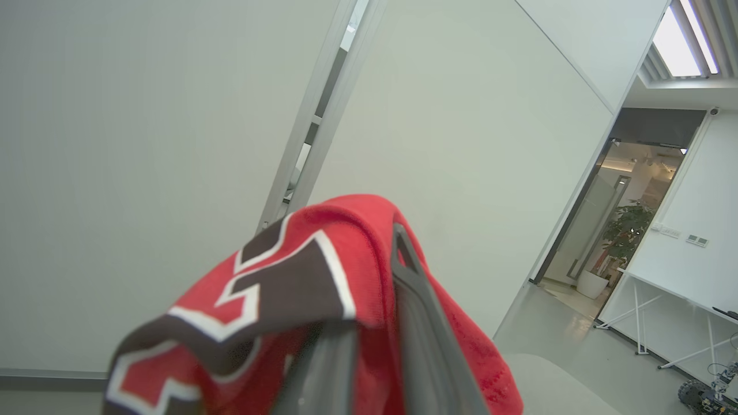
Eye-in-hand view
closest to cam between the point at 440,163 and the point at 300,124?
Answer:
point at 300,124
What's nearer the camera in this picture, the point at 560,22 or the point at 128,305?
Answer:
point at 128,305
How much distance separates the camera from the point at 431,89, in mm? Roughly is fine. Just the number.
Answer:
691
How far does the point at 563,396 lie from the point of view of this shot, in mm? Roughly is fine. Just the number.
Answer:
655
Estimate how far from the lens the point at 399,27 is. Report lengths in mm. Roughly is fine. Just the number.
Answer:
606
